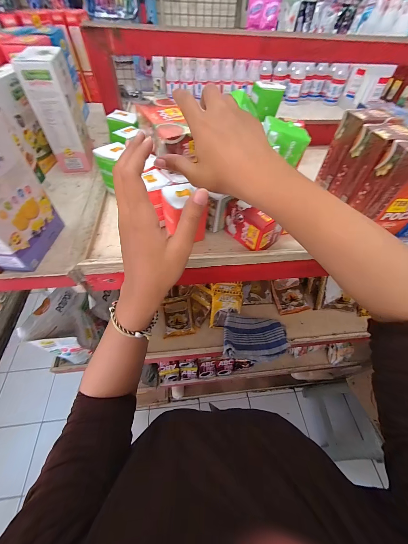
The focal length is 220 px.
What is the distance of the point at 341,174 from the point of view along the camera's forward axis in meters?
0.349

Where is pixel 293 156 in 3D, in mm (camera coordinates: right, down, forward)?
(147, -190, 363)

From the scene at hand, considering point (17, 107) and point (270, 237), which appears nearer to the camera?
point (270, 237)

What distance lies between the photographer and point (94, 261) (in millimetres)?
300

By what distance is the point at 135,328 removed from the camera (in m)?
0.248

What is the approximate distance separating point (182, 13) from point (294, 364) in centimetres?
212.4

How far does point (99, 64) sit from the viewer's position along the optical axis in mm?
412

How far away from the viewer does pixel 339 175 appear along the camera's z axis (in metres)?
0.351

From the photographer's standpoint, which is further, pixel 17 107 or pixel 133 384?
pixel 17 107

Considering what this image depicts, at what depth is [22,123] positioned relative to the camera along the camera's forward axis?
388 mm

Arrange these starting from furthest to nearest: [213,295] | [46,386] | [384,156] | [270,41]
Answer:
[46,386], [213,295], [270,41], [384,156]

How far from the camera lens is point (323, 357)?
1069 millimetres

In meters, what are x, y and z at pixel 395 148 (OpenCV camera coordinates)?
(0.230, -0.149, 0.266)

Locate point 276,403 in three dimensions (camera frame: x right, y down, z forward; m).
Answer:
(0.459, 0.826, 1.390)

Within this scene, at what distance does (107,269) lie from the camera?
0.998 feet

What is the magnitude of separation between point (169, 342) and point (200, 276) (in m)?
0.406

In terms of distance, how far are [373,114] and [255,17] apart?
1.302m

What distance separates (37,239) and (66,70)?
328 mm

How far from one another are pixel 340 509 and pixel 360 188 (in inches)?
14.41

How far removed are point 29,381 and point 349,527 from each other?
6.609 feet

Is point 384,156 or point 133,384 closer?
point 384,156

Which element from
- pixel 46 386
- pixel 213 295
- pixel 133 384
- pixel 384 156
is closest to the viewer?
pixel 384 156

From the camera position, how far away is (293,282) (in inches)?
29.45
